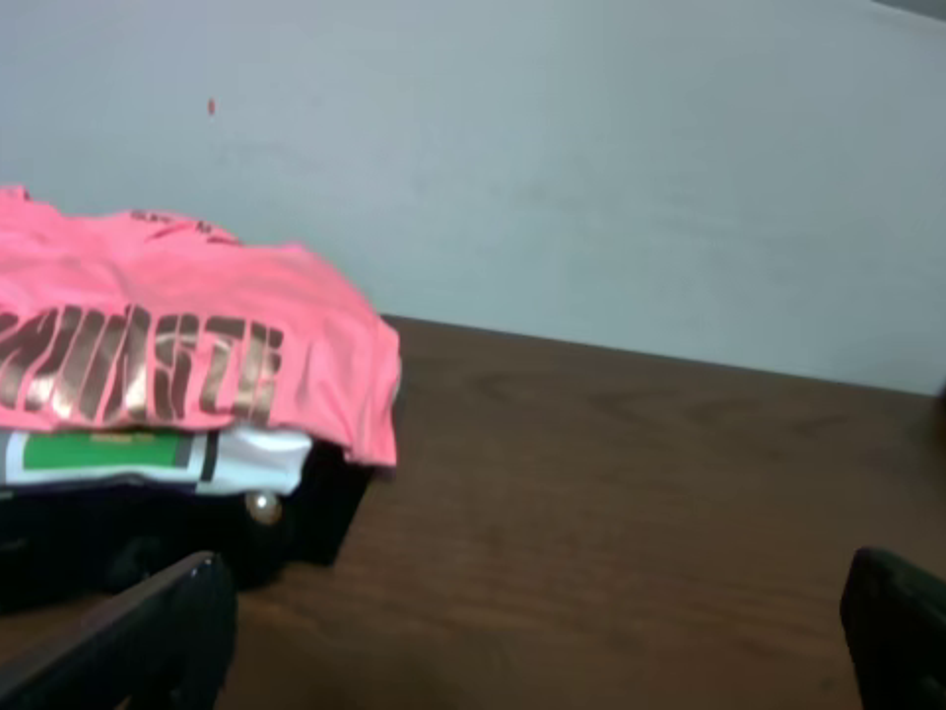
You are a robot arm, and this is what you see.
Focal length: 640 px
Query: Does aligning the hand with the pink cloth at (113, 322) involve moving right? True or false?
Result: false
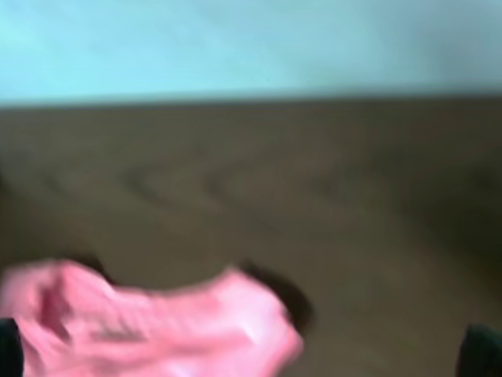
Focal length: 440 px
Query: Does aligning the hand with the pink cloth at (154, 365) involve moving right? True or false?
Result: false
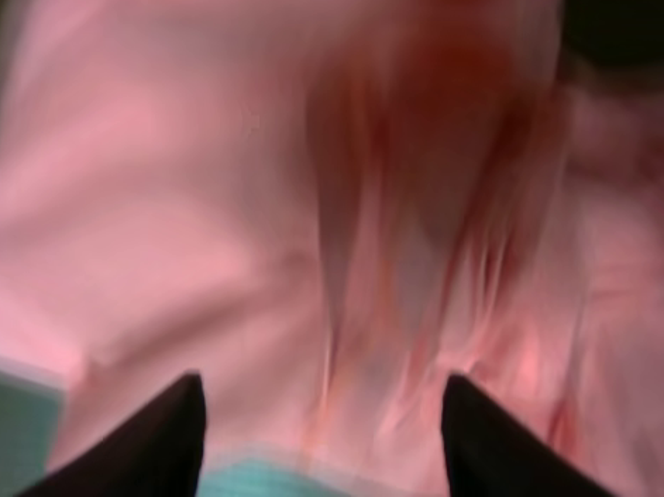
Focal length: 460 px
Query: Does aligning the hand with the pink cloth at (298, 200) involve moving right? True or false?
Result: false
